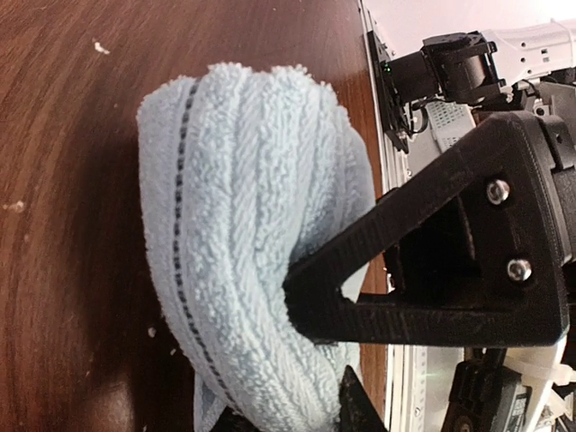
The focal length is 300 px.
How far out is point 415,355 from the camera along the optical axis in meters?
0.274

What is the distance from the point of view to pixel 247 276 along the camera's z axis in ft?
0.207

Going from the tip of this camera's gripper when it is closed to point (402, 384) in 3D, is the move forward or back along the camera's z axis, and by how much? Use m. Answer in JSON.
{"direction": "forward", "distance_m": 0.154}

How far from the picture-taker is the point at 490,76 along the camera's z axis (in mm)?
270

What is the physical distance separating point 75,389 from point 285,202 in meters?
0.077

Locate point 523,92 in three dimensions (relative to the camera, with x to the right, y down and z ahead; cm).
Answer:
(31.0, -18.1, 30.5)

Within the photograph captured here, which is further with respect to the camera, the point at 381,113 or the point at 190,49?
the point at 381,113

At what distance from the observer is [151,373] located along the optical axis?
8.0cm

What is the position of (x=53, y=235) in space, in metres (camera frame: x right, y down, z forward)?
(-0.065, 0.003, 0.064)

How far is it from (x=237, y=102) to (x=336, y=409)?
0.256 feet

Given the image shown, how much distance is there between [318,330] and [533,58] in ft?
1.229

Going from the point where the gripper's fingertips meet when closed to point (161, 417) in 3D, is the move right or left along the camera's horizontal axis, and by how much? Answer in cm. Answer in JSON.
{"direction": "left", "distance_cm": 4.4}

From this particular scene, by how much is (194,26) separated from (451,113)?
0.664 metres

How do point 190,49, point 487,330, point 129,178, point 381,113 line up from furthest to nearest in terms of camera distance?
point 381,113, point 190,49, point 129,178, point 487,330

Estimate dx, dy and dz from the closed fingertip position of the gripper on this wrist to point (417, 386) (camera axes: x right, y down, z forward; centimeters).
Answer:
(12.7, 11.8, 17.9)

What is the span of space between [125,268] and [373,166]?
23.0 cm

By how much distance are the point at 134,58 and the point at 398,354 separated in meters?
0.282

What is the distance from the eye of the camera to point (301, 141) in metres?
0.069

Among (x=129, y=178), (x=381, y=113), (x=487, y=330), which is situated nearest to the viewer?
(x=487, y=330)

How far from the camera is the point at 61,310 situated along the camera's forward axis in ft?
0.204

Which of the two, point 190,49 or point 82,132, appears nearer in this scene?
point 82,132

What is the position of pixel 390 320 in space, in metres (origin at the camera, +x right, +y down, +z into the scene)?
(0.023, 0.023, 0.068)

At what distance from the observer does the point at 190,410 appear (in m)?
0.086

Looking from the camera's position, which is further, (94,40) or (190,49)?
(190,49)

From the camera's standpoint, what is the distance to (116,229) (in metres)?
0.080

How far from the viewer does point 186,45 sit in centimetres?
11.1

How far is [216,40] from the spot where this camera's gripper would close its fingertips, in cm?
15.2
